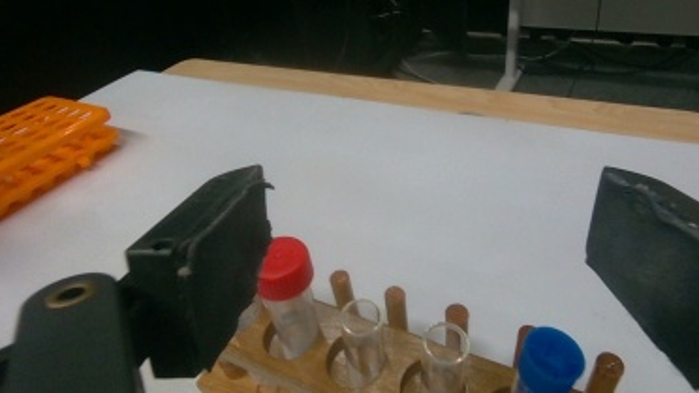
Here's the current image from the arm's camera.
**Question:** To grasp the red-capped tube, what opening width is needed? (Unit: cm)
**Answer:** Approx. 1.7 centimetres

**Question:** Tell which is farther away: the wooden rack or the red-capped tube.
**Answer:** The wooden rack

